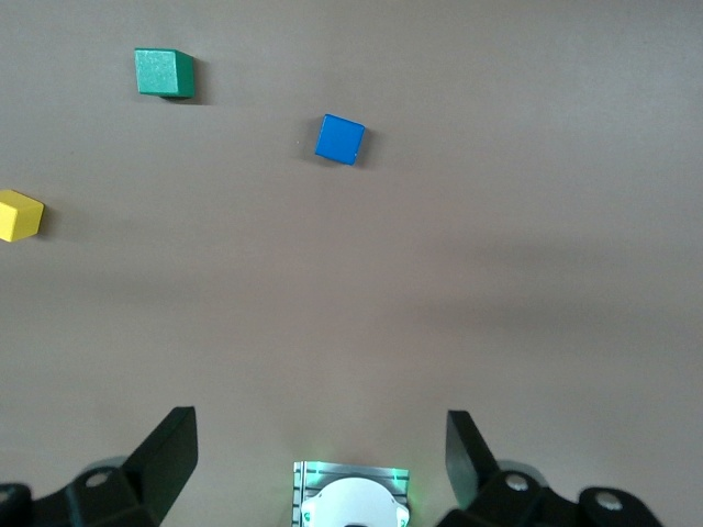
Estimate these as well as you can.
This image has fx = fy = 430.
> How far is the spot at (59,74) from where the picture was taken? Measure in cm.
54.0 cm
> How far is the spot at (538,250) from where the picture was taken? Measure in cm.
59.5 cm
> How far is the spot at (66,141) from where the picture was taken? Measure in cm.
56.5 cm
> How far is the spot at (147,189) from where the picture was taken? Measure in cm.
58.2 cm
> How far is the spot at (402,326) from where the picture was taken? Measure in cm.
63.6 cm
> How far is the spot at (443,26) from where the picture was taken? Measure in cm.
51.4 cm
